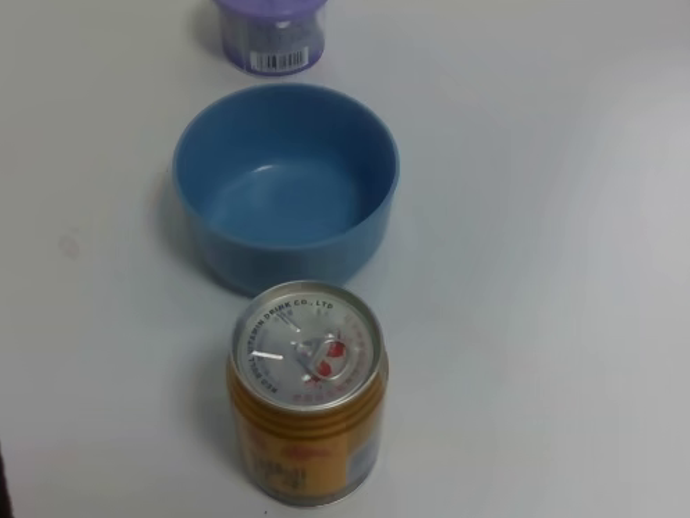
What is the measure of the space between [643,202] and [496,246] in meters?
0.097

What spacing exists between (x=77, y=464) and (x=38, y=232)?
0.480ft

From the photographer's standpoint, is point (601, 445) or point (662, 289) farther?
point (662, 289)

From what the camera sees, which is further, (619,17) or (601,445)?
(619,17)

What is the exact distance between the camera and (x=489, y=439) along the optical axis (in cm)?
39.7

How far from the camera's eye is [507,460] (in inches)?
15.36

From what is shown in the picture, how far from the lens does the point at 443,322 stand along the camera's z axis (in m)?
0.438

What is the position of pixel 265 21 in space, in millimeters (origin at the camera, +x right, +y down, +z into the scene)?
(-47, -142, 507)

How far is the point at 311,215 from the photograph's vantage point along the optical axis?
0.475 m

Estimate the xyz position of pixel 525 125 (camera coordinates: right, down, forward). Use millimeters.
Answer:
(114, -84, 533)

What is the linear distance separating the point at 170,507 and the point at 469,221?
0.751 ft

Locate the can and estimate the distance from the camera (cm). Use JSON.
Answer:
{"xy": [308, 414], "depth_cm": 30.7}

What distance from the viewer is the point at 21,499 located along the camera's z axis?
1.221 ft

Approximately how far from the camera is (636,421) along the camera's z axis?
40.5 centimetres

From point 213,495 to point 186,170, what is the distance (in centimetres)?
16.9

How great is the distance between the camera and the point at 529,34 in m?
0.591

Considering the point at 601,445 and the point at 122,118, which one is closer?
the point at 601,445

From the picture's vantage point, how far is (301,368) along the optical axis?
316 mm
